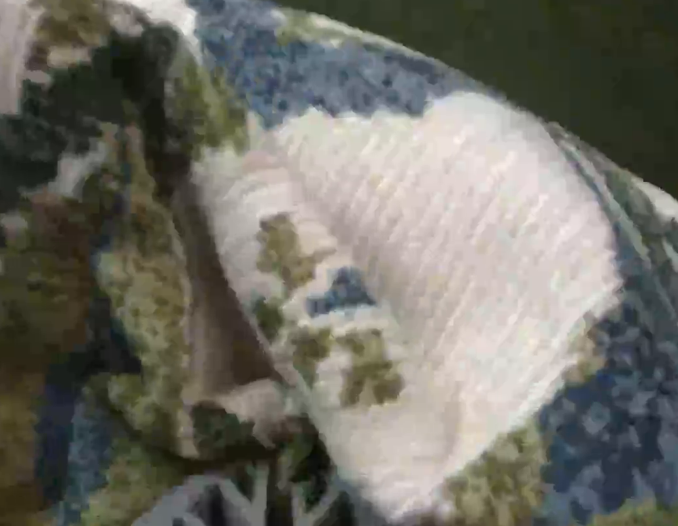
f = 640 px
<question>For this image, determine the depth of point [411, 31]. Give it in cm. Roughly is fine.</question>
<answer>65 cm</answer>
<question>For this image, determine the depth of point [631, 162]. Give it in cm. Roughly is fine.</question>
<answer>56 cm</answer>
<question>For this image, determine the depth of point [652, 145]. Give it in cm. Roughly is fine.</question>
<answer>55 cm</answer>
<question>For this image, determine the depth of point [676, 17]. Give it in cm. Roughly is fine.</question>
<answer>55 cm</answer>
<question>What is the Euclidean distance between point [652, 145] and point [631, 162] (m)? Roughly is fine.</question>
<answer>0.02 m</answer>
